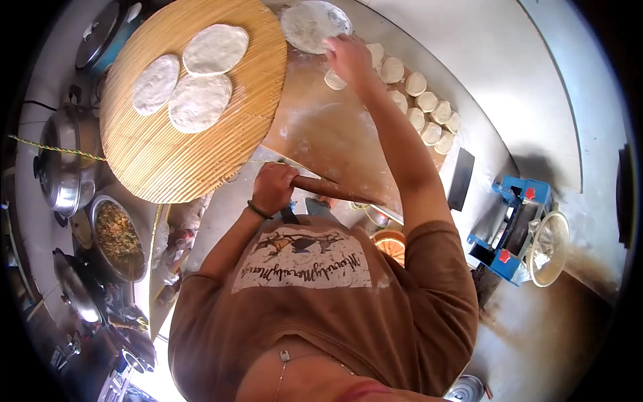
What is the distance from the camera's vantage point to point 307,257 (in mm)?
266

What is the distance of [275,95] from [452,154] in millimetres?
675

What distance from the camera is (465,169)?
2.380 ft

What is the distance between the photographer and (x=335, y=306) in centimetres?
20.1

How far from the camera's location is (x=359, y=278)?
0.23 m

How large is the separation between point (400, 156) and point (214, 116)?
0.36 metres

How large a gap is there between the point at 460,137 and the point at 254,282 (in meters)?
0.85

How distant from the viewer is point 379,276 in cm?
23.6

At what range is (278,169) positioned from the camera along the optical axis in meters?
0.48

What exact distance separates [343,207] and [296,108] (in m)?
1.51

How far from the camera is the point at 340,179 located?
0.57 metres

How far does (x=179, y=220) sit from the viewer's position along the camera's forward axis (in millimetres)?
1569

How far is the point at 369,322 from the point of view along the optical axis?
0.18 meters

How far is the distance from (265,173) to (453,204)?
736 millimetres

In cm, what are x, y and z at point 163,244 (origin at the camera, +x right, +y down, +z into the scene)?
(-102.6, 30.8, 103.9)

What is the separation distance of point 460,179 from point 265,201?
2.528ft

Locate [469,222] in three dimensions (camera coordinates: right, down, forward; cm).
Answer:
(72.9, 11.7, 79.9)

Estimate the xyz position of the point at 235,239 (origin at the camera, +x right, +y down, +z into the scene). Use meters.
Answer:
(-0.188, 0.093, 0.433)
